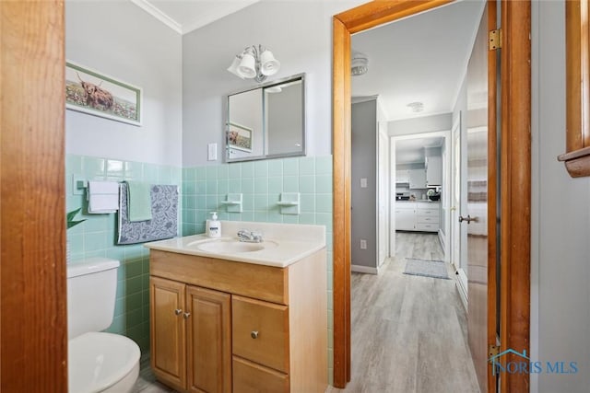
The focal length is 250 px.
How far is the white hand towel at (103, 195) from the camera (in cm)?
147.1
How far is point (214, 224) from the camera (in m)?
1.731
